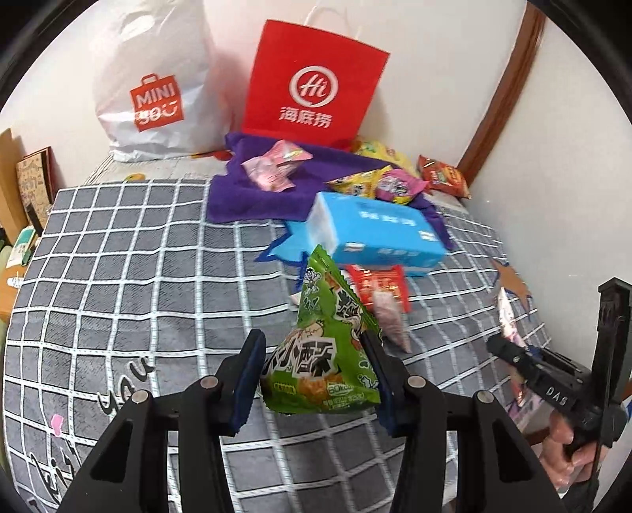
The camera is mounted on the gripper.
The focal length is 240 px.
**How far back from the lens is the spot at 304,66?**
30.3 cm

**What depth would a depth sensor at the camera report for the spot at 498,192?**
55.9 cm

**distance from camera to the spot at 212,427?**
5.8 cm

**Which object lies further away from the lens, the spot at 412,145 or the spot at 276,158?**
the spot at 412,145

